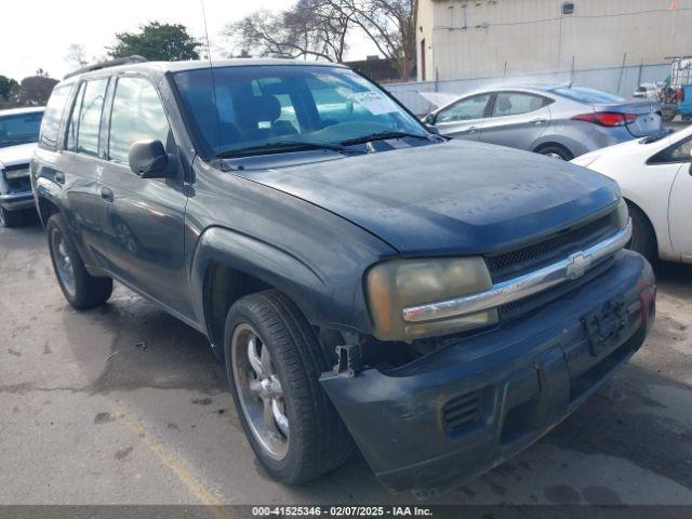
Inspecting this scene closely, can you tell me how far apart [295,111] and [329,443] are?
1.96 metres

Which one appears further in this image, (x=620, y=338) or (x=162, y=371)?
(x=162, y=371)

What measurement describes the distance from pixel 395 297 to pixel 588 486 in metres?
1.31

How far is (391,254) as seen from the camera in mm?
2129

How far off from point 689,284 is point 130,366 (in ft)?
14.1

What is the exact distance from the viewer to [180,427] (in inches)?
133

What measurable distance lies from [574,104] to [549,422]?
254 inches

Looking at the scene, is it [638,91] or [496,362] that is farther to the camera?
[638,91]

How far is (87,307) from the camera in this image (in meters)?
5.32

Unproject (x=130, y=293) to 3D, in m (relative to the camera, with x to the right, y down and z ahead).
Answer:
(-2.02, 0.32, 5.75)

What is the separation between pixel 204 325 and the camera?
3148 mm

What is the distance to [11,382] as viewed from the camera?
4.09 metres

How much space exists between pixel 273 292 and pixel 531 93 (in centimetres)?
683

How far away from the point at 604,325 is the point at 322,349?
1.15 m

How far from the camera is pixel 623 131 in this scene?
24.6ft

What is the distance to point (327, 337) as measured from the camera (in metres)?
2.41

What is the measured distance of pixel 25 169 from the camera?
9.02 metres

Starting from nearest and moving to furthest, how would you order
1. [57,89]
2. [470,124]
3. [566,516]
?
[566,516] < [57,89] < [470,124]

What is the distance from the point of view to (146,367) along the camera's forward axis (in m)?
4.15

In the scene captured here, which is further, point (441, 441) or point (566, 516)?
point (566, 516)

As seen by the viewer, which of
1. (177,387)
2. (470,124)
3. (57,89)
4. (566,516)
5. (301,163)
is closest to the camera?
(566,516)

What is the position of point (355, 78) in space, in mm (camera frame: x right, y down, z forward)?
(63, -1237, 4191)

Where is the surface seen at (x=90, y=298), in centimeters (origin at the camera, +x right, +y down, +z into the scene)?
(-218, 34, 523)
